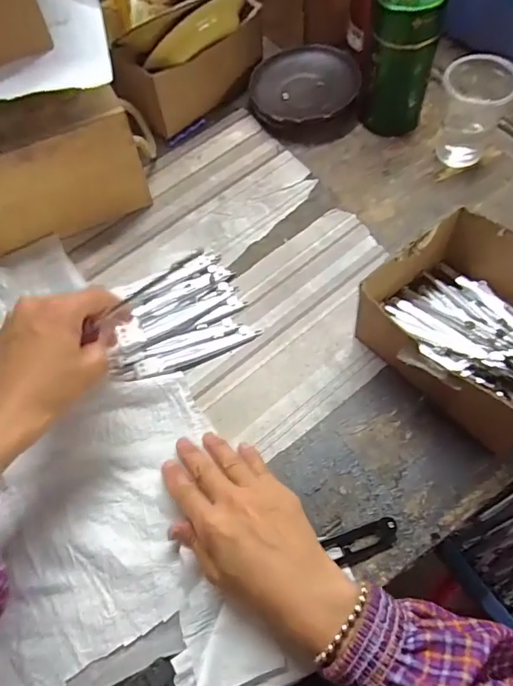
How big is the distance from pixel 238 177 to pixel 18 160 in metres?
0.210

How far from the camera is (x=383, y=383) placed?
409 millimetres

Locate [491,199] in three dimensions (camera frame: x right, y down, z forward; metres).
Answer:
(0.235, -0.139, 0.510)

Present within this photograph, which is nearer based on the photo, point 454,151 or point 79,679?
point 79,679

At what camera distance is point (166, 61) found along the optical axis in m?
0.523

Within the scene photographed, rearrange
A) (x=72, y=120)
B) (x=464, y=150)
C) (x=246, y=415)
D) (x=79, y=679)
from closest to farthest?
(x=79, y=679), (x=246, y=415), (x=72, y=120), (x=464, y=150)

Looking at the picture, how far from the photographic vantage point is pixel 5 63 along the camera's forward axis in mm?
426

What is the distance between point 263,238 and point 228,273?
0.055 metres

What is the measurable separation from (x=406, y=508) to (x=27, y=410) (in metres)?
0.274

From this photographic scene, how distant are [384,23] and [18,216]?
378 millimetres

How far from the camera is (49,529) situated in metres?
0.360

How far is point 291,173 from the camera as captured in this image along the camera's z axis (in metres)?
0.541

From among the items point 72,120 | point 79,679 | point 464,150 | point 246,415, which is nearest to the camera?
point 79,679

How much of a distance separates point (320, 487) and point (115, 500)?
6.34 inches

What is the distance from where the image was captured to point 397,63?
1.670ft

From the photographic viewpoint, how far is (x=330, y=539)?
348mm

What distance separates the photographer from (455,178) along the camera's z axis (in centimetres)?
52.4

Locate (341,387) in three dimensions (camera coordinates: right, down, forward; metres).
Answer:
(0.072, 0.040, 0.413)

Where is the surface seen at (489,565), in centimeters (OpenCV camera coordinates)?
(21.6, 20.5, 42.3)

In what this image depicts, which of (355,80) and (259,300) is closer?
(259,300)

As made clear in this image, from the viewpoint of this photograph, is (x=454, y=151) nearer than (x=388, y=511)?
No

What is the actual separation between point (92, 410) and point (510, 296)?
0.363 meters

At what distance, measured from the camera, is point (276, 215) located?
1.698 ft
